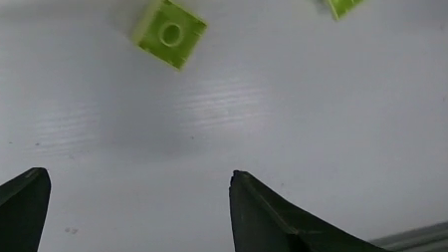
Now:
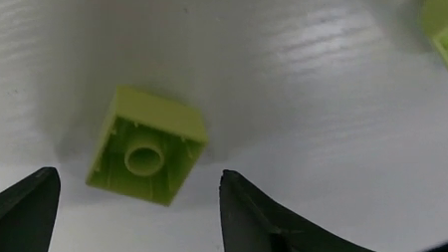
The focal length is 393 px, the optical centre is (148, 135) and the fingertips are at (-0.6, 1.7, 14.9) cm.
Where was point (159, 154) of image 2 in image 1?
[180, 31]
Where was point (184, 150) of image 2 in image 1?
[195, 29]
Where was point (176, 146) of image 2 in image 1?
[191, 25]
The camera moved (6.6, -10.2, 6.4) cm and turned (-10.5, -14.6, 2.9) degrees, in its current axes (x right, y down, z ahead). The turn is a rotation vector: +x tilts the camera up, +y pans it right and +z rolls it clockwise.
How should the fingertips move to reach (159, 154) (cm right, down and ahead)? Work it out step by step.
In image 1: (180, 31)
Lens distortion: small
Corrected for the turn = (180, 31) rotated by (10.5, 14.6, -2.9) degrees = (284, -64)
Disparity in y = -64 − 154 = -218 px
Pixels from centre = -64 − 135 = -199 px
Depth = (focal length × move down − pixels from centre × move ahead) ÷ disparity = (393 × (-10.2) − (-199) × 6.4) ÷ (-218) = (-4008.6 − (-1273.6)) ÷ (-218) = -2735 ÷ (-218) = 12.5 cm
Right of the camera = (x − centre x) × depth ÷ focal length = (159 − 148) × 12.5 ÷ 393 = 0.3 cm
Down from the camera = (y − centre y) × depth ÷ focal length = (154 − 135) × 12.5 ÷ 393 = 0.6 cm
From the fingertips = (right, down, depth) − fingertips = (0.3, 0.6, 12.5) − (-0.6, 1.7, 14.9) = (0.9, -1.1, -2.4) cm
Between the fingers? no
